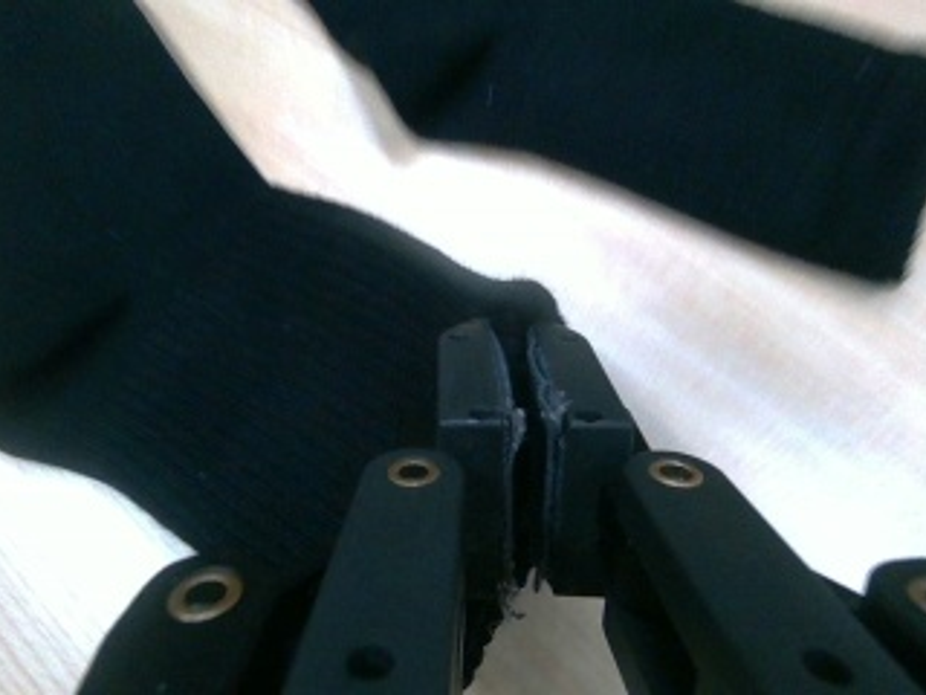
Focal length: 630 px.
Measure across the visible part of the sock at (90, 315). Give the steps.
True size ≈ 9.2 cm
Opposite edges: (0, 447), (219, 129)
Size in pixels = √((219 − 0)² + (447 − 129)²) = 386 px
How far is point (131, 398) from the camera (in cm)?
11.8
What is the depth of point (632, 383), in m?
0.137
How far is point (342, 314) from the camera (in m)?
0.122
